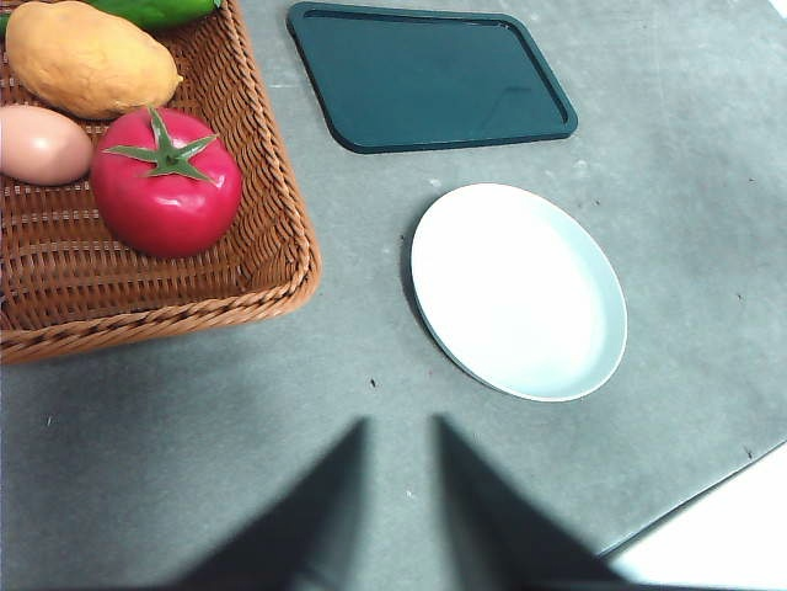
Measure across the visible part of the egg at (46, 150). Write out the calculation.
True span ≈ 4.2 cm
Edge pixels: (46, 110), (46, 185)
Apparent span = 185 - 110 = 75 px
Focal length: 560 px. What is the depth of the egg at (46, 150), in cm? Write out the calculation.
Depth = focal length * true span / apparent span = 560 * 4.2 / 75 = 31.4 cm
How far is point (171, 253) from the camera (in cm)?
31.8
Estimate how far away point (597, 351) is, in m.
0.44
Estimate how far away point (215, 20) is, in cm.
39.1
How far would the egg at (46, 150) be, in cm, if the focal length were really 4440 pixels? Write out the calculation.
Depth = focal length * true span / apparent span = 4440 * 4.2 / 75 = 248.6 cm
